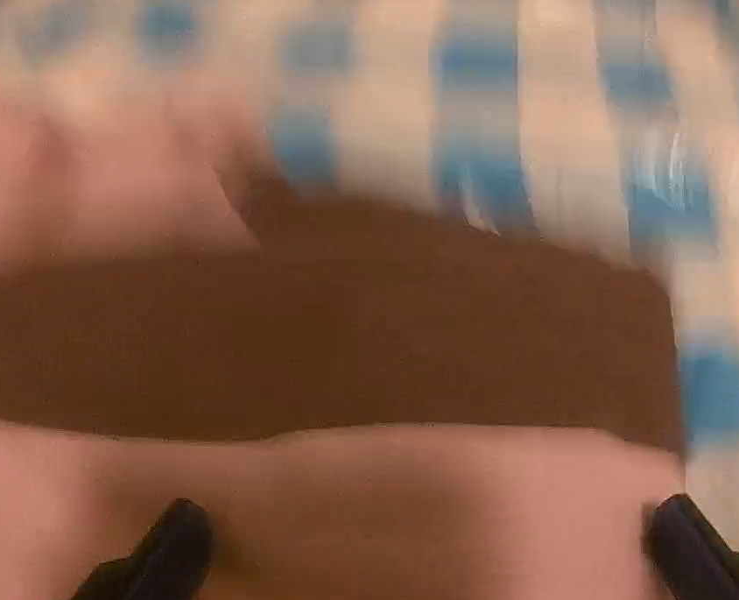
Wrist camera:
The estimated depth of the surface at (x=383, y=143) from the camera is 30.0 centimetres.
The difference in camera distance, the surface at (x=103, y=96) minus the surface at (x=686, y=240), is 7.0 centimetres.
The surface at (x=660, y=67) has a depth from the camera of 33.9 centimetres.
The nearer to the camera, of the surface at (x=44, y=24) and the surface at (x=671, y=197), is the surface at (x=671, y=197).
The estimated depth of the surface at (x=110, y=53) from the camera is 34.5 centimetres.
